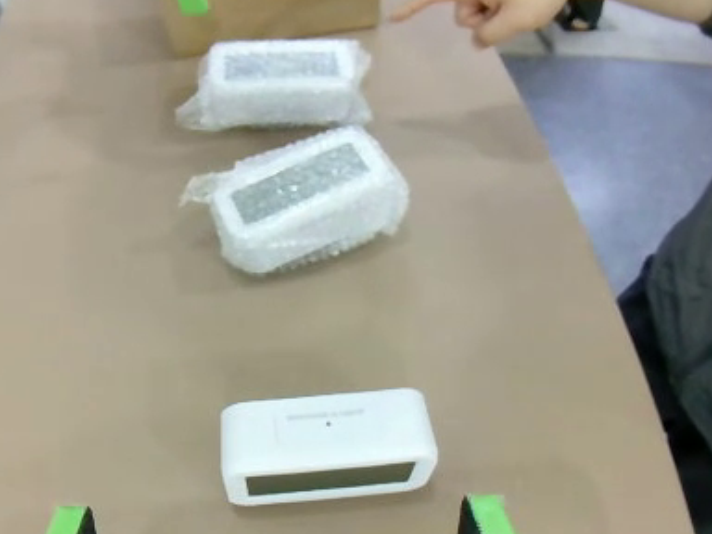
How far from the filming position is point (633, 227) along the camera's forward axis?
1.87 meters

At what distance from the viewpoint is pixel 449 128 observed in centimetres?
67.5

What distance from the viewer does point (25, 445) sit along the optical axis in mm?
449

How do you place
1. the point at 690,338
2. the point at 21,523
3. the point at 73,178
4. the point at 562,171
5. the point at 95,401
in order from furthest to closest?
the point at 562,171
the point at 690,338
the point at 73,178
the point at 95,401
the point at 21,523

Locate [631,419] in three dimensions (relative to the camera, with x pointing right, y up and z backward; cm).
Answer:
(22.3, -11.7, -50.2)

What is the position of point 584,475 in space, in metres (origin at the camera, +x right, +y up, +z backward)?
(0.176, -0.152, -0.473)

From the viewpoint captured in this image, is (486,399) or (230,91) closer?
(486,399)

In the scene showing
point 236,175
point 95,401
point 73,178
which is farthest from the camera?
point 73,178

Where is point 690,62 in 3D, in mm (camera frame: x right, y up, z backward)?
(1362, 838, -2425)

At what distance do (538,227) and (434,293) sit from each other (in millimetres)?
130

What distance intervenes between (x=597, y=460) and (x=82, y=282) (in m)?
0.44

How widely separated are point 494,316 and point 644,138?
1836 mm

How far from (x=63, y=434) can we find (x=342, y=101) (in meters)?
0.39

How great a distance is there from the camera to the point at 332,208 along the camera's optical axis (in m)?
0.52

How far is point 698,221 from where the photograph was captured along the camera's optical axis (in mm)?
639

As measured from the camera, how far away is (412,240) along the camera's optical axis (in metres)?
0.59

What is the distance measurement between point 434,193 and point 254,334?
218 mm

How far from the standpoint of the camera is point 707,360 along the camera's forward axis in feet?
2.06

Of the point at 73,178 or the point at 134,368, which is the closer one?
the point at 134,368

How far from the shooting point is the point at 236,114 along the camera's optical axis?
626 mm

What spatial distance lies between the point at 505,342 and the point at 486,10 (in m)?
0.31

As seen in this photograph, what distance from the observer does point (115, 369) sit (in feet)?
1.62

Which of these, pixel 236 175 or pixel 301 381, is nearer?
pixel 301 381
